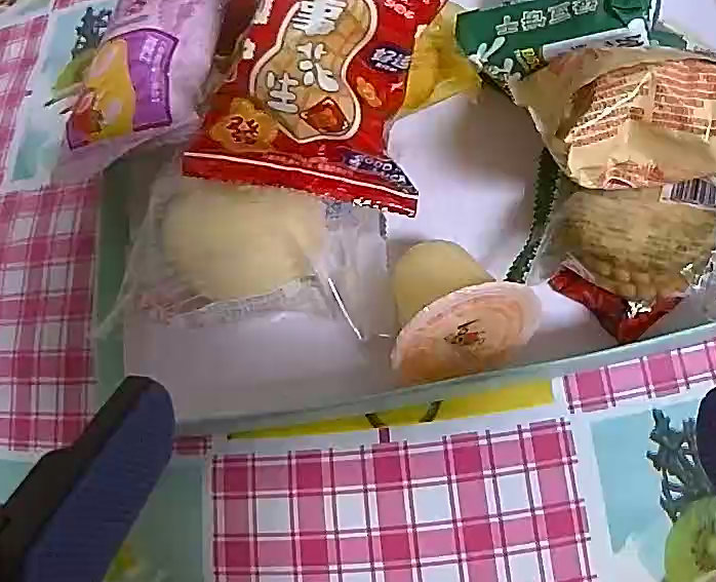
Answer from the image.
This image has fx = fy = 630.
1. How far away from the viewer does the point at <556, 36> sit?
Approximately 19.4 cm.
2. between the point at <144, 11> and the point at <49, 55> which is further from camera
The point at <49, 55> is further.
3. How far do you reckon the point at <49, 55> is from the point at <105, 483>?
The distance is about 30.6 cm.
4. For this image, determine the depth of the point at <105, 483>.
8.5 cm, roughly.
